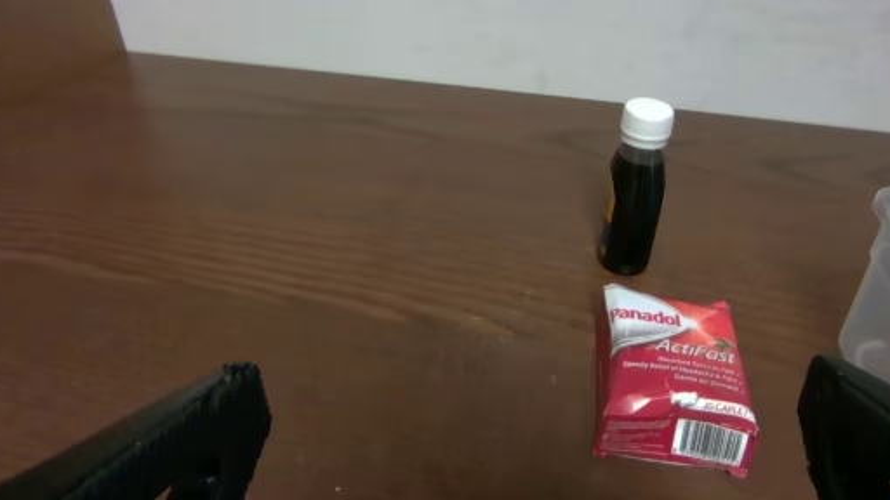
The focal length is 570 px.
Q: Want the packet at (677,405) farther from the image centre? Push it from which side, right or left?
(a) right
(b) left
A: (b)
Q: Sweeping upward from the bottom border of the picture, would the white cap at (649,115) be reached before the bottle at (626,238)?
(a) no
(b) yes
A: (a)
